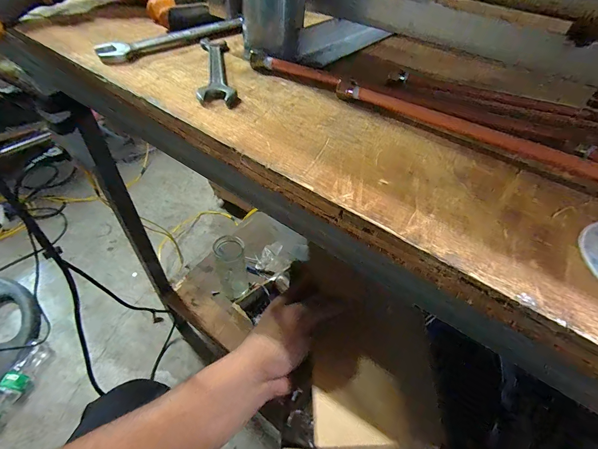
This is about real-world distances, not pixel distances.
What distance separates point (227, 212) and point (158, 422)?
105.5 cm

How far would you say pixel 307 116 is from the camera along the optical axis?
21.7 centimetres

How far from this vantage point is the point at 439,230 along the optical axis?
0.490ft

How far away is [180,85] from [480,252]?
0.769 ft

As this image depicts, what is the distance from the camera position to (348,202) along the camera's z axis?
15.9 centimetres

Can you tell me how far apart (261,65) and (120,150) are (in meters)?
1.41

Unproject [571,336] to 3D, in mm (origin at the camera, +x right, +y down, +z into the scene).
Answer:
(104, 43, 119)

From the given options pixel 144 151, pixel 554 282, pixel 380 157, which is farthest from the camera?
pixel 144 151

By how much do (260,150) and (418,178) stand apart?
93 millimetres

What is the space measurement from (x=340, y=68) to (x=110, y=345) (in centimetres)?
98.0

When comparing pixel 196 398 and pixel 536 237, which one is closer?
pixel 536 237

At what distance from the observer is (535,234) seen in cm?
15.1

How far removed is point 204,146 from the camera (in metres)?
0.21

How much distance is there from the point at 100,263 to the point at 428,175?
45.64 inches

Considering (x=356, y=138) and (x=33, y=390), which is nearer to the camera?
(x=356, y=138)

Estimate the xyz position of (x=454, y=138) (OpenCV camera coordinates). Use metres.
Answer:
(0.106, -0.059, 0.212)

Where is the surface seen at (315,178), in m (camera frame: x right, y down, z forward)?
(0.009, -0.026, 0.170)

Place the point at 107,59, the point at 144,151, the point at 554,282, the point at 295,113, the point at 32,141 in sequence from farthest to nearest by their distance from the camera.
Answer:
1. the point at 144,151
2. the point at 32,141
3. the point at 107,59
4. the point at 295,113
5. the point at 554,282

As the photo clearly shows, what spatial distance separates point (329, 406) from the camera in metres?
0.24

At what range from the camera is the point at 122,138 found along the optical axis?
140.1 centimetres

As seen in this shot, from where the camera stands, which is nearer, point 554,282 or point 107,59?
point 554,282

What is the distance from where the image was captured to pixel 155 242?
1022 mm

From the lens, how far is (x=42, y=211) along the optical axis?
3.823 ft
